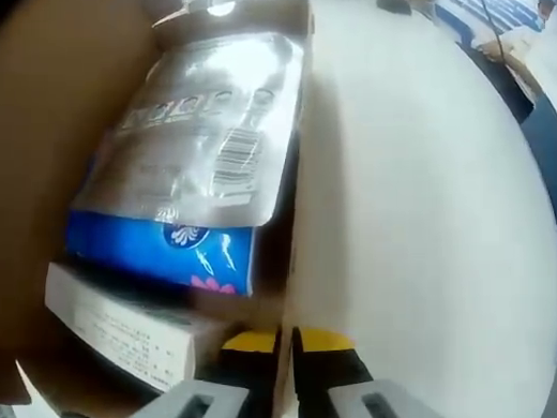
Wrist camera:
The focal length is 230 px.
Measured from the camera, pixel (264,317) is 11.5 cm away.
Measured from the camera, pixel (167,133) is 10.2 cm away.
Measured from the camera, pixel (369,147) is 15.7 cm away.
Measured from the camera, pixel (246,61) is 12.2 cm away.
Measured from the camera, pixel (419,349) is 9.9 cm away.
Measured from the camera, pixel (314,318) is 11.7 cm away.
